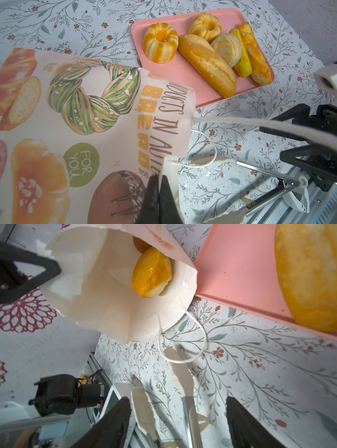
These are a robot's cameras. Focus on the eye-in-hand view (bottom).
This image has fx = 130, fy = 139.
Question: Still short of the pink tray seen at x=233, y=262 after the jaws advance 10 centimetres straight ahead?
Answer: yes

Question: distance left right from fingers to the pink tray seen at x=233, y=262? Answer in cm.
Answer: 9.0 centimetres to the right

